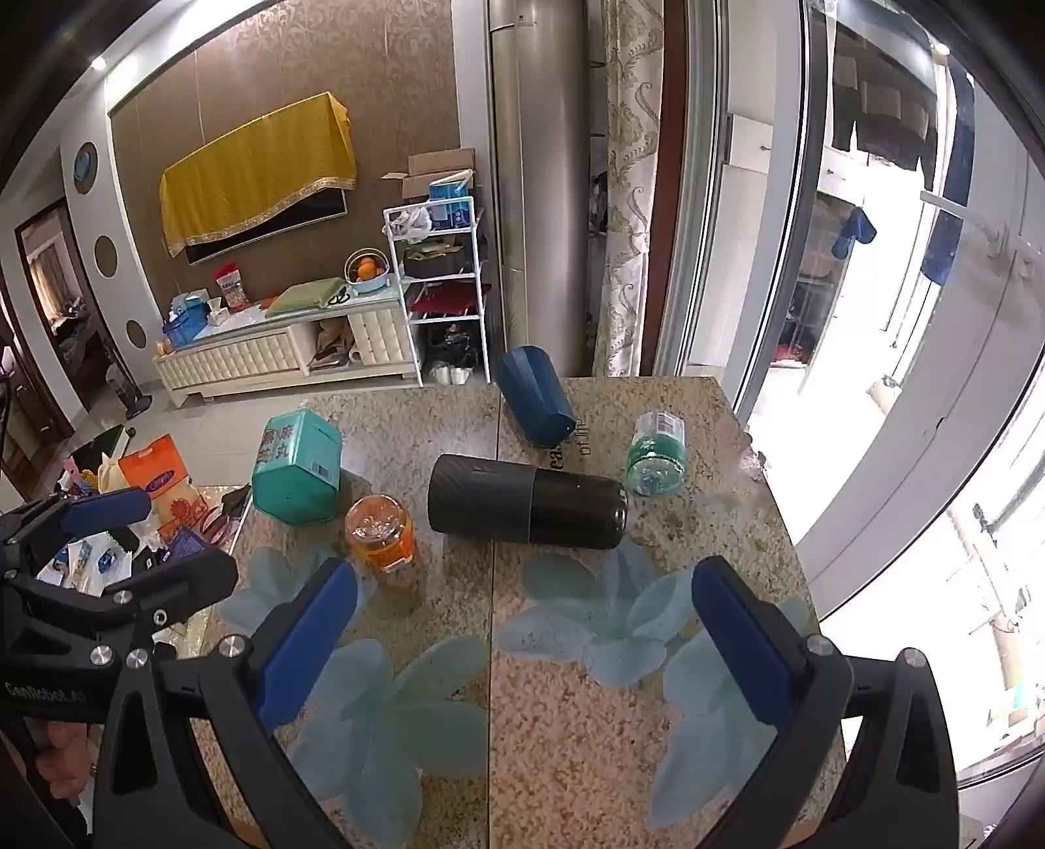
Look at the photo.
Query: If a grasp were aimed at the exact centre of this view, on which side of the gripper would the teal hexagonal tin @ (x=298, y=467) be, left or right?
Result: left
Query: Would cropping away the right half of this picture keep the part of the teal hexagonal tin @ (x=298, y=467) in view?
Result: yes
